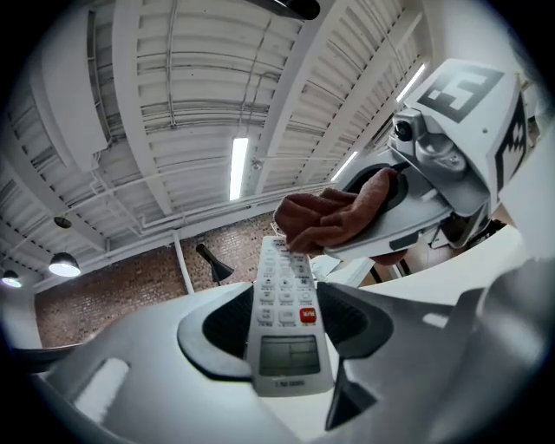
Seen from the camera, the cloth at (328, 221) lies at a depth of 0.1 m.
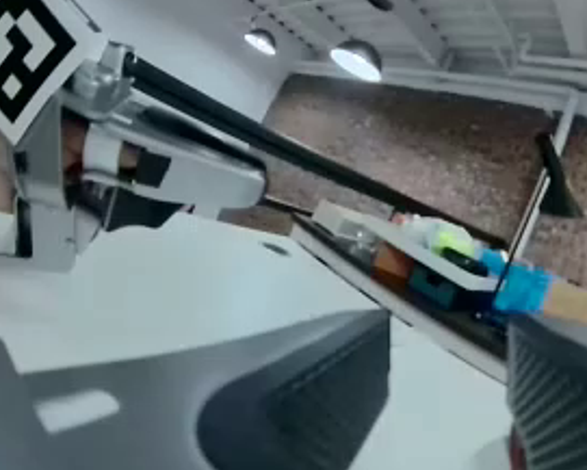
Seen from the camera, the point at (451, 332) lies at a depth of 0.7 m.
